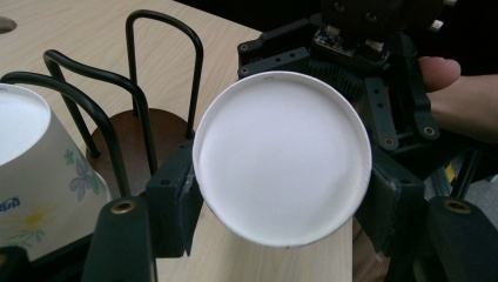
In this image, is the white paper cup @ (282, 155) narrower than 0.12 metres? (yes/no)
yes
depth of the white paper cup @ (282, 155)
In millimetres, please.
The white paper cup @ (282, 155) sits about 81 millimetres away.
